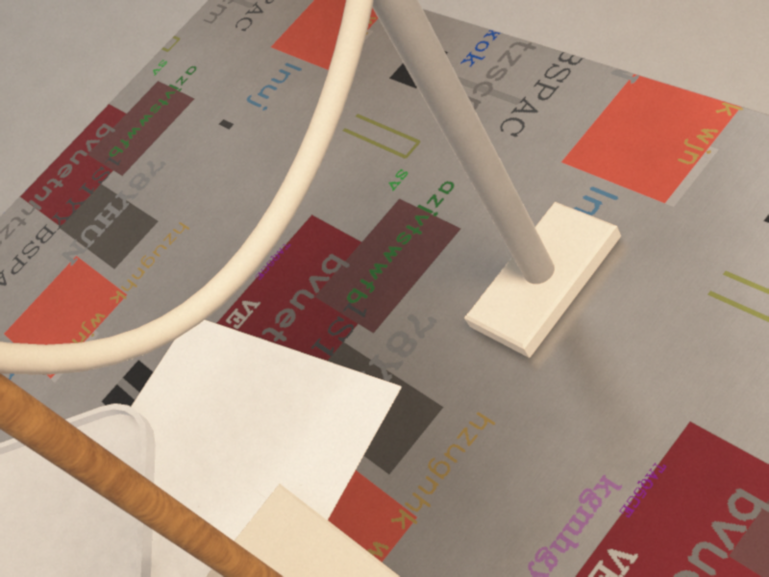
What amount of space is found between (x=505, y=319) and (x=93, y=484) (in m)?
0.291

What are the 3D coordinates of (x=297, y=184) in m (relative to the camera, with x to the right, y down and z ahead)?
(-0.041, -0.050, 0.503)

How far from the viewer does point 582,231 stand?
0.684 meters

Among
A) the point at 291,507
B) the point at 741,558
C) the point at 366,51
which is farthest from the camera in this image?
the point at 366,51

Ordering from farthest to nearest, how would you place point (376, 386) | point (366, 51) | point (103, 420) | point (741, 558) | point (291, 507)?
point (366, 51)
point (103, 420)
point (376, 386)
point (291, 507)
point (741, 558)

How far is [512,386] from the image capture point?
0.659 metres

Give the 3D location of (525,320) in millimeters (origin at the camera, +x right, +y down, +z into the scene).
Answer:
(89, 20, 664)

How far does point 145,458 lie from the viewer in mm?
738

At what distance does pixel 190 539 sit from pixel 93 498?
239 millimetres

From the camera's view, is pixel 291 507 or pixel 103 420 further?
pixel 103 420

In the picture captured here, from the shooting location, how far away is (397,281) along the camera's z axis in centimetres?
74.7

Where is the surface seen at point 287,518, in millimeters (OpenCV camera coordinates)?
(-60, 143, 655)

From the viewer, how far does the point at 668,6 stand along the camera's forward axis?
1.925 m

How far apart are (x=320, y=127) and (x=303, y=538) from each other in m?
0.269

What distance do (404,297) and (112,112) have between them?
1.418 ft

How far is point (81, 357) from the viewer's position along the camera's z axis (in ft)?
1.484

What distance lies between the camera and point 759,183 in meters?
0.667

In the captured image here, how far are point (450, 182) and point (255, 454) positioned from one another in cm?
24.3

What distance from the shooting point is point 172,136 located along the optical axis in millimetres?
957

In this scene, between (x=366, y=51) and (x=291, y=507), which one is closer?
(x=291, y=507)

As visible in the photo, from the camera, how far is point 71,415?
809mm

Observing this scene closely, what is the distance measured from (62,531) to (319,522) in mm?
213

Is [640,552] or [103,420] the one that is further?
[103,420]
